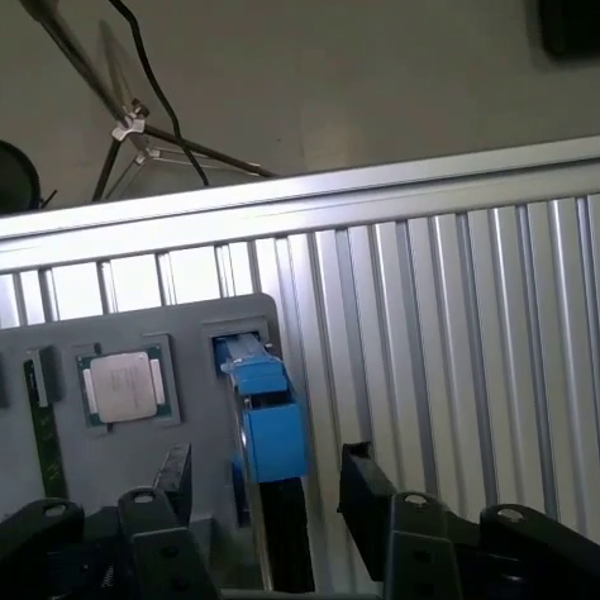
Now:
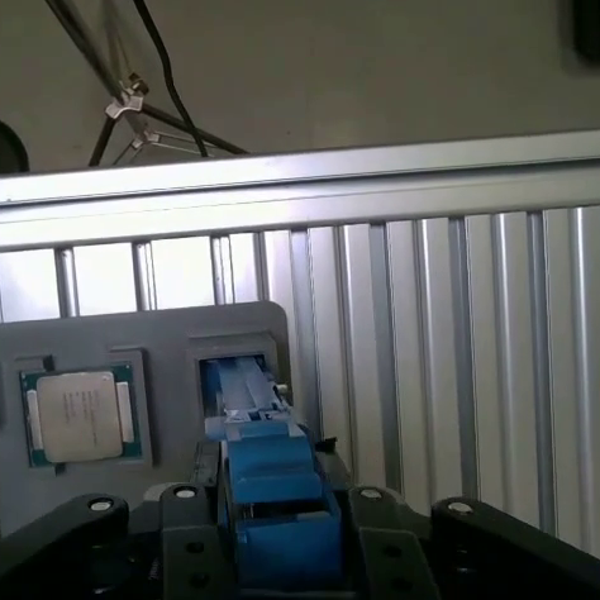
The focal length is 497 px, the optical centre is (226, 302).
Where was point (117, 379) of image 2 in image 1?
[150, 357]
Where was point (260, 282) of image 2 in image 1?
[254, 279]
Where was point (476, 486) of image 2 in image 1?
[429, 427]
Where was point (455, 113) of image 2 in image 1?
[433, 113]
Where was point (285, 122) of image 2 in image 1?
[275, 130]
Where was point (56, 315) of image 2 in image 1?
[99, 313]
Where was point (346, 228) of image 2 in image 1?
[317, 234]
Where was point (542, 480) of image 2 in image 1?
[480, 420]
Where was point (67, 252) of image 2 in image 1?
[105, 264]
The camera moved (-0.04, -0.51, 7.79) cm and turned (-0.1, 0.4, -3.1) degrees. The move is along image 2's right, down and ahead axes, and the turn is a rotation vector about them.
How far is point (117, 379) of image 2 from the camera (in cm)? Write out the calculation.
Match in image 1: (150, 357)
Lens distortion: small
With the camera's turn undone = (150, 357) rotated by (0.1, -0.4, 3.1) degrees = (144, 352)
Disparity in x = 144 - 117 = 27 px
Pixels from centre = 144 - 226 = -82 px
Depth = (focal length · move right - pixels from centre · move ahead) / disparity = (497 · (-0.04) - (-82) · 7.79) / 27 = (-19.88 - (-638.78)) / 27 = 618.9 / 27 = 22.9 cm
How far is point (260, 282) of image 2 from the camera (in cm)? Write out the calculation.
Match in image 1: (254, 279)
Lens distortion: small
With the camera's turn undone = (254, 279) rotated by (0.1, -0.4, 3.1) degrees = (252, 280)
Disparity in x = 252 - 260 = -8 px, too small to triangulate
Depth by eye ≈ 25.1 cm
